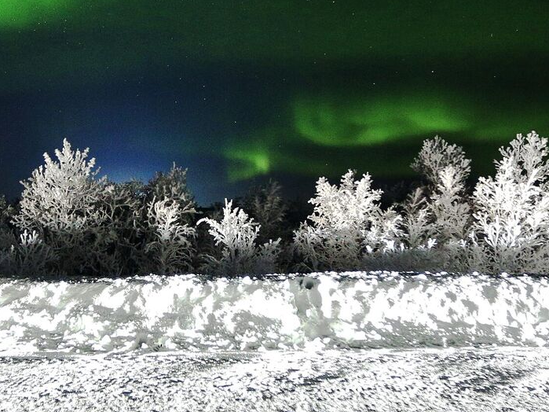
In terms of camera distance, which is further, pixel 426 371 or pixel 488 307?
pixel 488 307

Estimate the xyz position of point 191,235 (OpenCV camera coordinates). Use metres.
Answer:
(-3.25, 1.15, 24.25)

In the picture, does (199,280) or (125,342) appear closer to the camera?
(125,342)

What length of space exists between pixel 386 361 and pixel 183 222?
69.8 feet

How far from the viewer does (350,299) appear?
6.12 meters

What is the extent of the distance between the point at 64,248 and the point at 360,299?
58.5 feet

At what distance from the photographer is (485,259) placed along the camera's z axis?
19.1 meters

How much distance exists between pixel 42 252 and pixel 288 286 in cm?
1682

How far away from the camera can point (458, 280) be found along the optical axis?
6.57m

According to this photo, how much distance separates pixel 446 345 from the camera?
5561 mm

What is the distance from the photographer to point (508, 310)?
624 cm

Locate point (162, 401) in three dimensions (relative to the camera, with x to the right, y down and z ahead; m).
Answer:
(-0.67, 1.16, 3.74)

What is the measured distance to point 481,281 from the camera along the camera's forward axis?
21.6 ft

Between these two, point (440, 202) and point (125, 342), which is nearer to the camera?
point (125, 342)

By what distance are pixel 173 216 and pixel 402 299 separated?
59.9 ft

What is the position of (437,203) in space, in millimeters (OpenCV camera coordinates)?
(7485, -10, 34223)

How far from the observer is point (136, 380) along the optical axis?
4.16m

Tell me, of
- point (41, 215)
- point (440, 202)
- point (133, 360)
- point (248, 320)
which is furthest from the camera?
point (440, 202)

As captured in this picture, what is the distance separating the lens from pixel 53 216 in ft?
73.5

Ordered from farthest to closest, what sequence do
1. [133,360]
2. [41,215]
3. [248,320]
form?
[41,215]
[248,320]
[133,360]

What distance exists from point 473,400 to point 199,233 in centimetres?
2317

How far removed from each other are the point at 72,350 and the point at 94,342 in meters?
0.24

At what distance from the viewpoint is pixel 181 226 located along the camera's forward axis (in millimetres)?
23441
